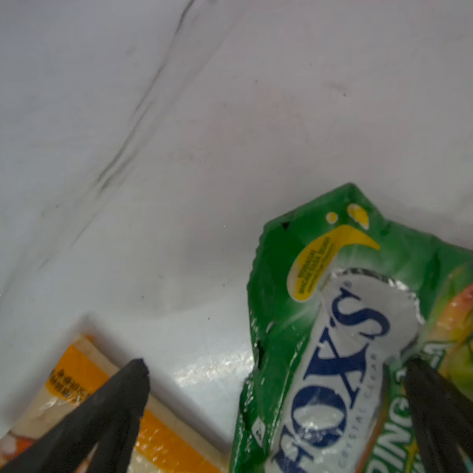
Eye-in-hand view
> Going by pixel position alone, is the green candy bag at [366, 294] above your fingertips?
yes
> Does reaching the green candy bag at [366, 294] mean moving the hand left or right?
right
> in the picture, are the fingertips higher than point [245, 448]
yes
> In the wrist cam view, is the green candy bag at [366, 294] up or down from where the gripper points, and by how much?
up: 32 mm
